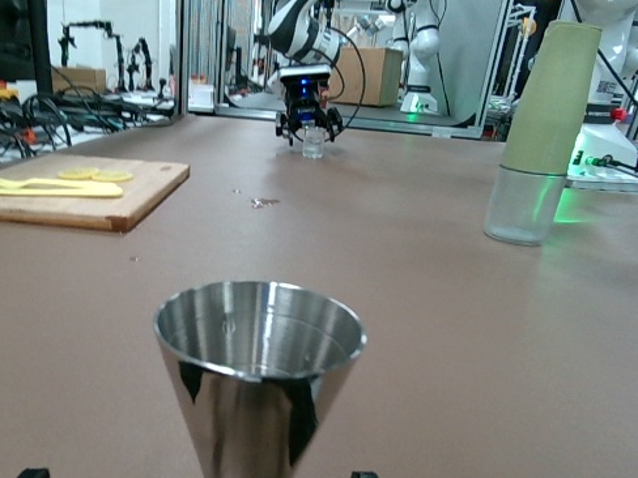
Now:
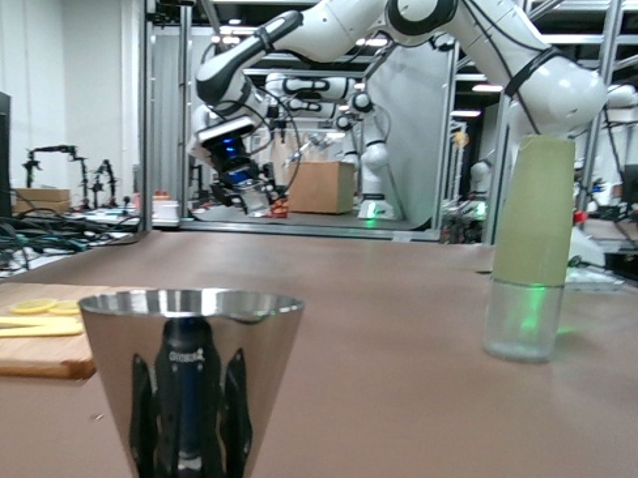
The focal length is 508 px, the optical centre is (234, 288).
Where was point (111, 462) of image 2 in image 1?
[148, 288]
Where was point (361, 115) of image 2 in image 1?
out of view
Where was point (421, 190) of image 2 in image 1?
[470, 82]
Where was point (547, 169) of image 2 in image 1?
[568, 56]
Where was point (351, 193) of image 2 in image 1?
[396, 85]
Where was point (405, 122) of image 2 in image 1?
[463, 4]
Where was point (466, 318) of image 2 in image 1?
[478, 207]
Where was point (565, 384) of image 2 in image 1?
[548, 263]
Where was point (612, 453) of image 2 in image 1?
[563, 311]
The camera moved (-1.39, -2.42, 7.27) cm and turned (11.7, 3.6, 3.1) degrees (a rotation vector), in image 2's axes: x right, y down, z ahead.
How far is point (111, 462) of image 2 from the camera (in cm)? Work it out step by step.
Same point in image 1: (148, 288)
Lens distortion: small
Corrected for the turn = (148, 288) rotated by (-11.7, -3.6, -3.1) degrees = (115, 400)
Parallax in y = 400 - 462 = -62 px
Pixels from centre = 400 - 288 = 112 px
Depth = (focal length · move down - pixels from centre · move ahead) / parallax = (508 · (-2.42) - 112 · 7.27) / (-62) = (-1229.36 - 814.24) / (-62) = -2043.6 / (-62) = 33.0 cm
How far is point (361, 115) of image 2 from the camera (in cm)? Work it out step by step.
Same point in image 1: out of view, so can't triangulate
Estimated depth ≈ 284.7 cm
